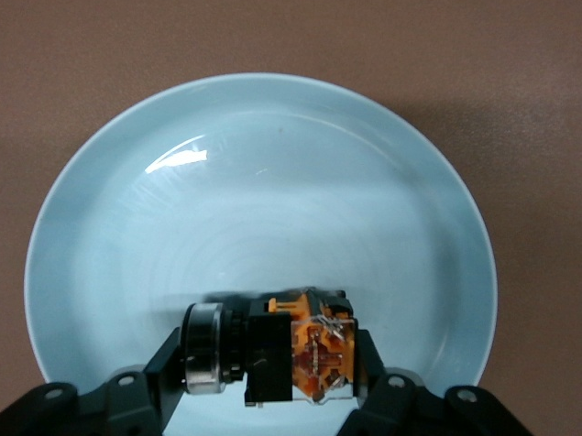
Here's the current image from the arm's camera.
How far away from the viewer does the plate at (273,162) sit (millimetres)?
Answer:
About 144 millimetres.
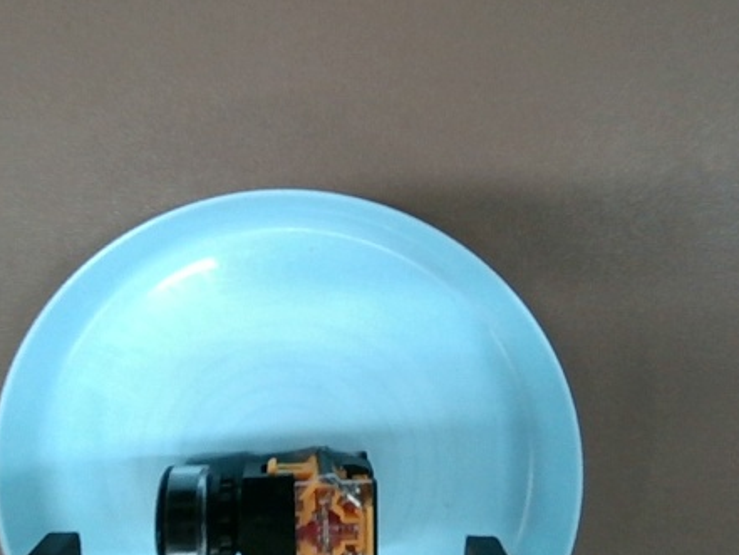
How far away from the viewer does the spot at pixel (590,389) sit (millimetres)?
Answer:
About 221 millimetres.
